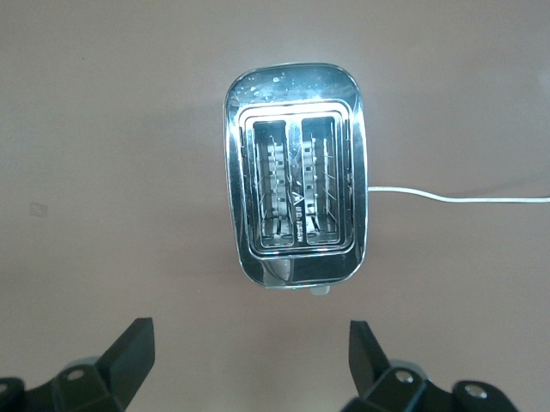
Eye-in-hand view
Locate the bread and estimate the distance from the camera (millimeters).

no bread in view

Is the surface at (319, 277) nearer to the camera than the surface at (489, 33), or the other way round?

the surface at (319, 277)

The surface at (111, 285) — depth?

~581 mm

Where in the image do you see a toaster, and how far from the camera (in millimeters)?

(297, 184), 369 mm

